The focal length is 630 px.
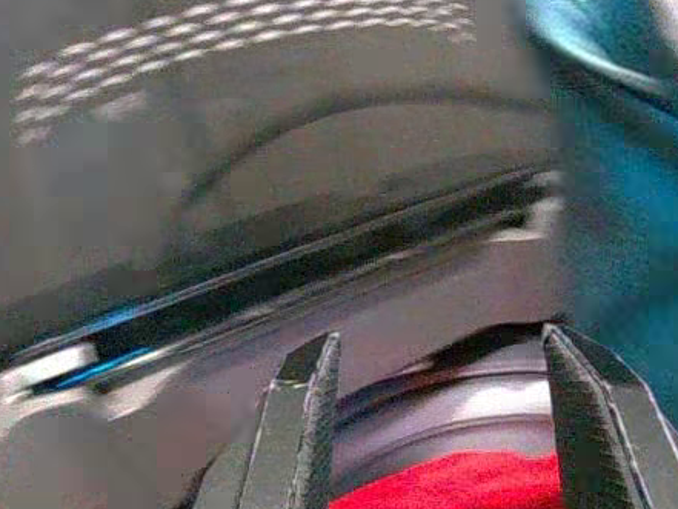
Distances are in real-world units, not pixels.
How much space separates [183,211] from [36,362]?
11.6 centimetres

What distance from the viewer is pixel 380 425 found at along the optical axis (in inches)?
18.36

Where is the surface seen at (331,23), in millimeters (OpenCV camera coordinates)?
(-5, -144, 395)

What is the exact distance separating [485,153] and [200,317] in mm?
243

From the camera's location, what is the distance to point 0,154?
327 millimetres

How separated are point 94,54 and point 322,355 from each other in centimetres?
29.9

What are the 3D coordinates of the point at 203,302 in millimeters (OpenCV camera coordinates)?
(-80, 28, 374)

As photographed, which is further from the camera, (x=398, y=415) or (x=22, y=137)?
(x=398, y=415)

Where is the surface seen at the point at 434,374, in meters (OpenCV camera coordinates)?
(0.073, 0.091, 0.474)

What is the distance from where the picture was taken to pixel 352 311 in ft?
1.320

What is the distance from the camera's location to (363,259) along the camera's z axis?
41.0 centimetres

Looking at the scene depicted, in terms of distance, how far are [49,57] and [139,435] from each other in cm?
20.5

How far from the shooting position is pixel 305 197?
0.417 metres

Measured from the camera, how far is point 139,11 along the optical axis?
34.4 centimetres

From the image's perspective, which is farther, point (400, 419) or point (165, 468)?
point (400, 419)

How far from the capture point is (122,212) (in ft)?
1.191

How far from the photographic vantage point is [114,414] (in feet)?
1.095

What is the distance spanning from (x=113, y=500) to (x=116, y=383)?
62mm

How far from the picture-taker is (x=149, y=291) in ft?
1.240

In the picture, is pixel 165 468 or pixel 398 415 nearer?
pixel 165 468

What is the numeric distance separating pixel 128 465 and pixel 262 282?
12.7cm
